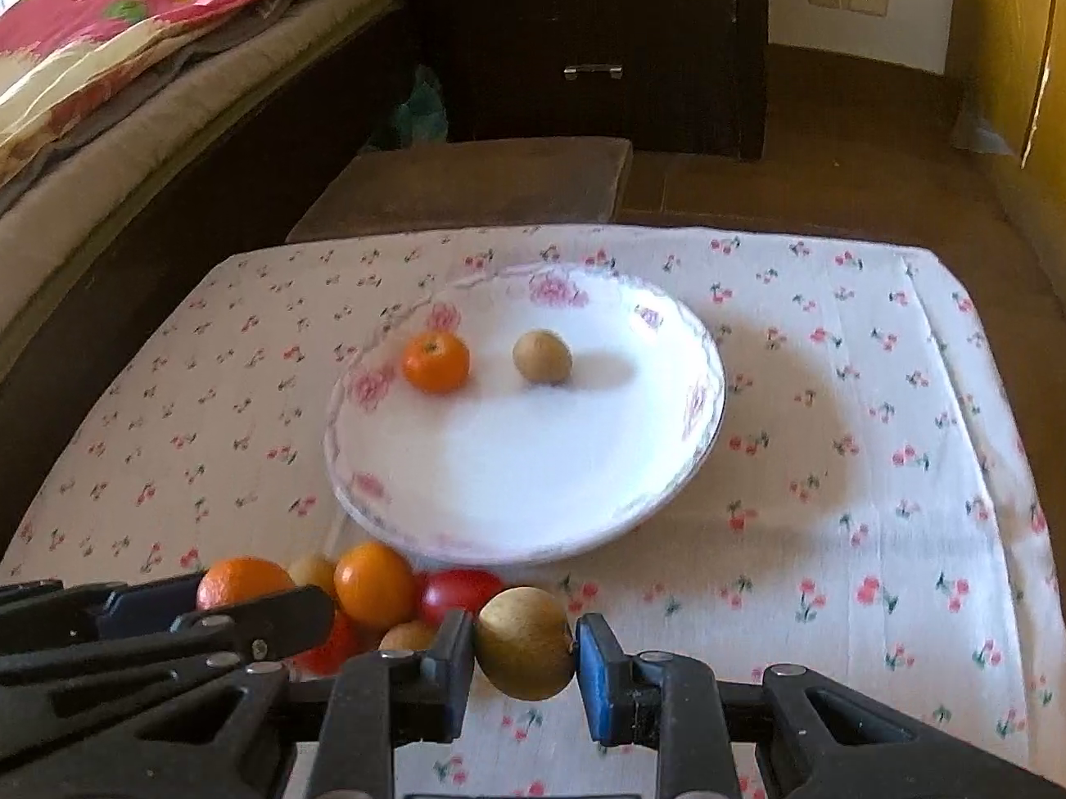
| the tan fruit at x=522, y=634 or the red tomato at x=467, y=589 in front | the tan fruit |
| the white floral plate at x=504, y=471 width estimate | 18.0 cm |
